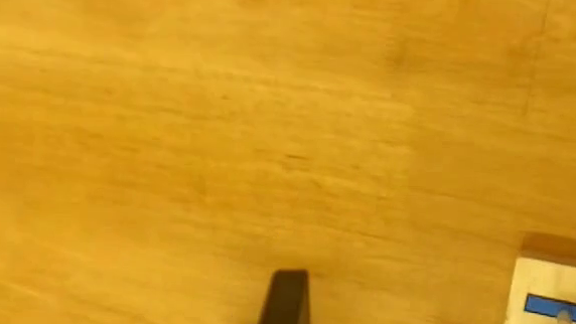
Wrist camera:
Taking depth into account, the surface at (14, 214) and the surface at (231, 202) are 142 millimetres apart.
The actual distance between the surface at (76, 285) and the surface at (179, 15) is close to 178 millimetres.
Along the camera's viewing axis, the surface at (179, 15) is 386 millimetres out.
In terms of distance to the camera, between the surface at (231, 202) and the surface at (304, 310) the larger belongs to the surface at (231, 202).
Along the camera's viewing axis, the surface at (2, 298) is 480 millimetres out.
